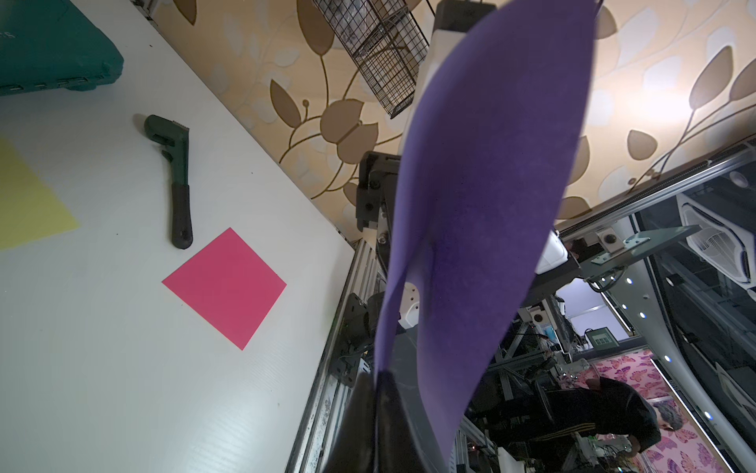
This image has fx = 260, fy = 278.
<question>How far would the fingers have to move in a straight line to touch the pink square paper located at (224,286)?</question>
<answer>0.413 m.</answer>
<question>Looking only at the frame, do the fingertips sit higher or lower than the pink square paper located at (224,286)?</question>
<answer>Lower.</answer>
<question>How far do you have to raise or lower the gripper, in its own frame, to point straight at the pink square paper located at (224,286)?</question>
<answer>Down: 0.172 m.</answer>
